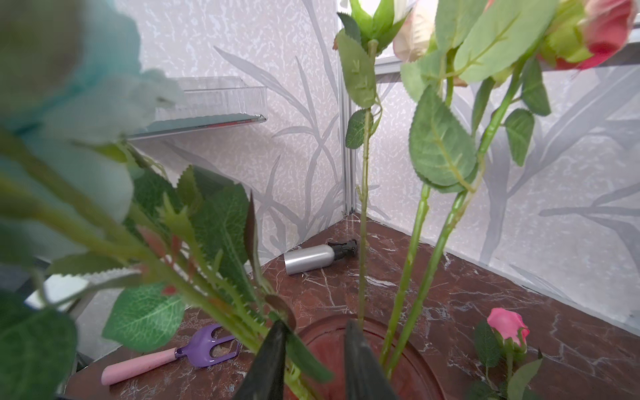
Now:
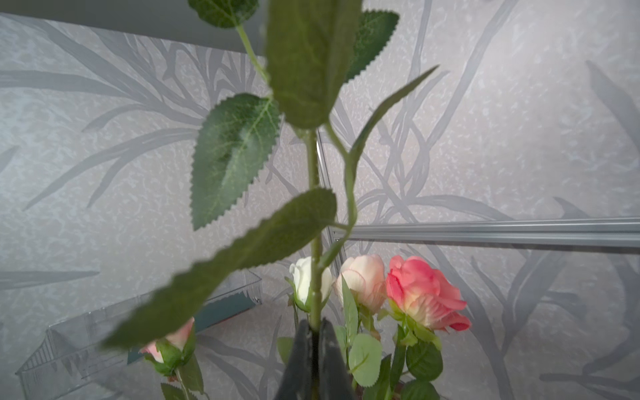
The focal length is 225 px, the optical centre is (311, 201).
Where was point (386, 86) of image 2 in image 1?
out of view
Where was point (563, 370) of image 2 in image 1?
[570, 204]
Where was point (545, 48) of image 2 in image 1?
out of view
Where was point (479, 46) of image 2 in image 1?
out of view
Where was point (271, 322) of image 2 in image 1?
[269, 159]
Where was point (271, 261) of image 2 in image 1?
moved
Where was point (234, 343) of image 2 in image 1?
[229, 171]
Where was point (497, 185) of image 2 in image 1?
out of view
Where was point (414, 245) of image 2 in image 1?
hidden
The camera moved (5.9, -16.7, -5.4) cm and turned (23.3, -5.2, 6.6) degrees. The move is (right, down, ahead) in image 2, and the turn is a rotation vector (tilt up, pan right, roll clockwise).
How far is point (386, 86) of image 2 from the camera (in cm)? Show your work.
Match in image 1: out of view, so can't triangulate
Estimated depth ≈ 52.3 cm
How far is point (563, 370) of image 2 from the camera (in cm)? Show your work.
Match in image 1: (570, 204)
Lens distortion: small, but non-square pixels can throw off triangulation
Estimated depth ≈ 37.2 cm
